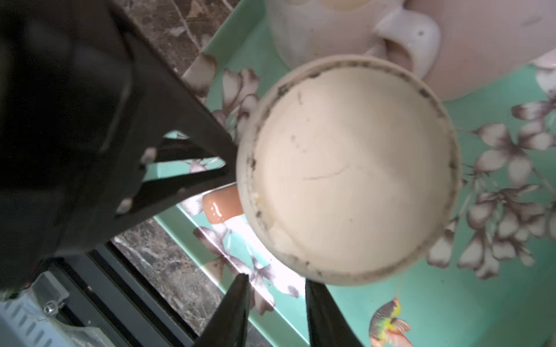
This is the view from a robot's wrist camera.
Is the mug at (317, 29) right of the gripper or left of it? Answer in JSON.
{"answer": "right"}
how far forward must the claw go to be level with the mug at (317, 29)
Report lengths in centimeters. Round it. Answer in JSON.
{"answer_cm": 6}
